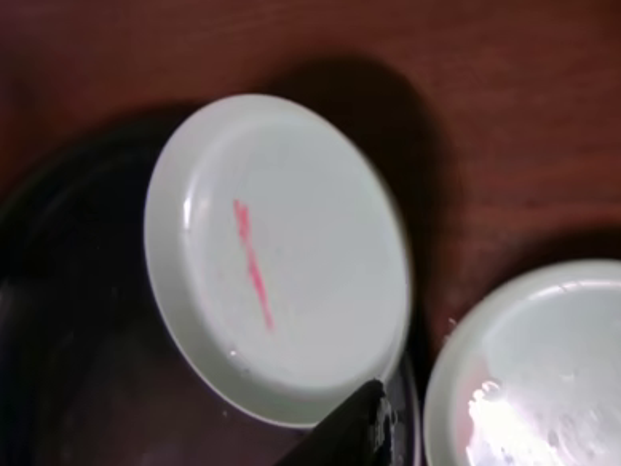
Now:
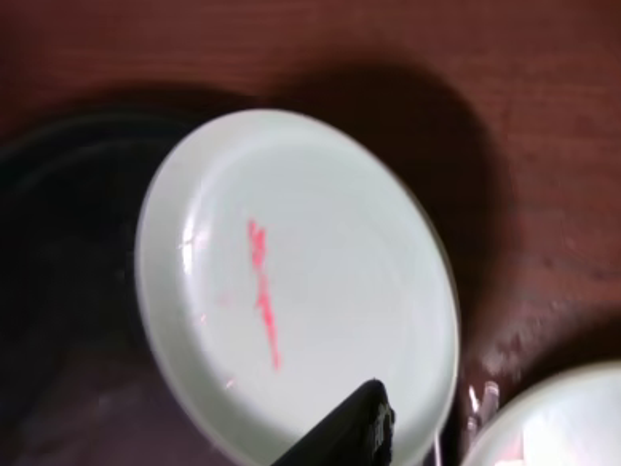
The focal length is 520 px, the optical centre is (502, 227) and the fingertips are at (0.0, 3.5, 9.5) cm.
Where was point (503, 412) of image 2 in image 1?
[462, 325]
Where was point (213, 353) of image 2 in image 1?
[216, 325]
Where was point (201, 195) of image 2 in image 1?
[195, 183]
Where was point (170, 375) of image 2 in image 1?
[180, 348]
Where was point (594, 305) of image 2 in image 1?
[532, 228]
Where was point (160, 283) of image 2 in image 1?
[166, 268]
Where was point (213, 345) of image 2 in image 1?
[215, 317]
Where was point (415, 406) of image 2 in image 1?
[386, 343]
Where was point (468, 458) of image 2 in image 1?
[438, 369]
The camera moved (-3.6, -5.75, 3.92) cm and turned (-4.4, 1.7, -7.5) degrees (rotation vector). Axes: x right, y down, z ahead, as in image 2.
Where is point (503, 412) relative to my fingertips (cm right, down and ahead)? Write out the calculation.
Same point in image 1: (462, 325)
Lens distortion: small
Corrected for the turn = (462, 325) rotated by (4.4, -1.7, 7.5) degrees = (437, 278)
Disparity in y = 278 − 412 = -134 px
Pixels from centre = 278 − 227 = 51 px
Depth = (focal length × move down − pixels from centre × move ahead) / disparity = (520 × (-5.75) − 51 × 3.92) / (-134) = (-2990 − 199.92) / (-134) = -3189.92 / (-134) = 23.8 cm
Right of the camera = (x − centre x) × depth / focal length = (503 − 502) × 23.8 / 520 = 0.0 cm
Down from the camera = (y − centre y) × depth / focal length = (412 − 227) × 23.8 / 520 = 8.5 cm
Offset = (right, down, depth) − fingertips = (0.0, 8.5, 23.8) − (0.0, 3.5, 9.5) = (0.0, 5.0, 14.3) cm
Between the fingers? no
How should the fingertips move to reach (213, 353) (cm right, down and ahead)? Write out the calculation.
Same point in image 1: (216, 325)
Lens distortion: small
Corrected for the turn = (216, 325) rotated by (4.4, -1.7, 7.5) degrees = (190, 246)
Disparity in y = 246 − 353 = -107 px
Pixels from centre = 246 − 227 = 19 px
Depth = (focal length × move down − pixels from centre × move ahead) / disparity = (520 × (-5.75) − 19 × 3.92) / (-107) = (-2990 − 74.48) / (-107) = -3064.48 / (-107) = 28.6 cm
Right of the camera ≈ -16.1 cm
Down from the camera ≈ 7.0 cm
Offset = (right, down, depth) − fingertips = (-16.1, 7.0, 28.6) − (0.0, 3.5, 9.5) = (-16.1, 3.5, 19.1) cm
Between the fingers? no
